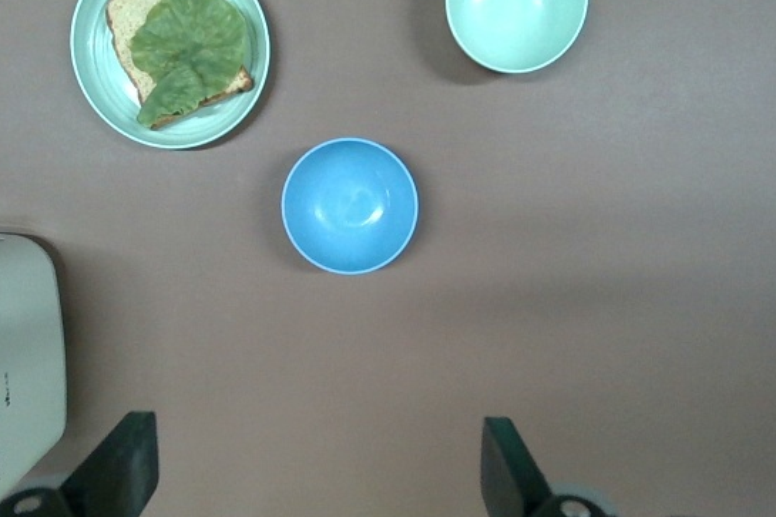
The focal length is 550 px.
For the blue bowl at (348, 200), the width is 13.5 cm.
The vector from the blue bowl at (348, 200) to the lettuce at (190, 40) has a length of 22.5 cm.
